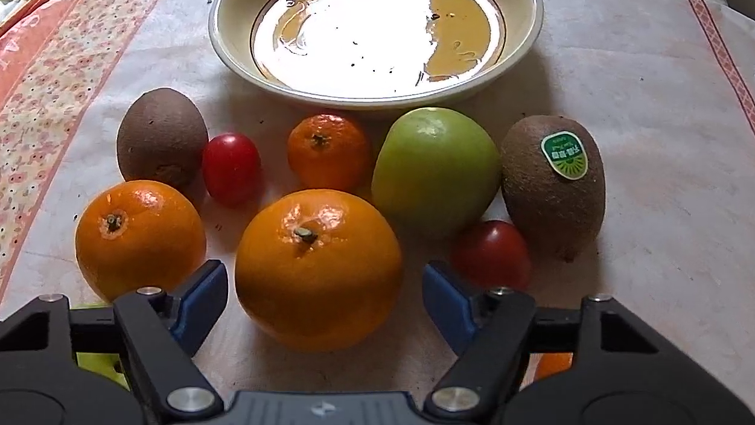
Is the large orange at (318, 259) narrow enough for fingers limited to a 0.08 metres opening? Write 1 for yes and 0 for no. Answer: 1
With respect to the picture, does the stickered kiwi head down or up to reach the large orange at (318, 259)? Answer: Down
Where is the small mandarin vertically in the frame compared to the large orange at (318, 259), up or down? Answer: Up
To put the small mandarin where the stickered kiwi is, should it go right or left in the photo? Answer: Right
